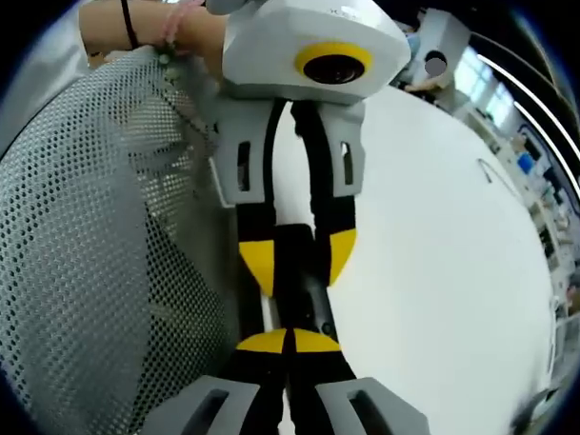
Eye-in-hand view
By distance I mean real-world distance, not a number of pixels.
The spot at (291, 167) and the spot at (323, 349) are 18.3 centimeters apart.
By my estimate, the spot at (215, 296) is 14.4 centimeters from the camera.
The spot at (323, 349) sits 7.3 centimeters from the camera.
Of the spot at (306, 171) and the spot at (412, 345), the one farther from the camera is the spot at (306, 171).
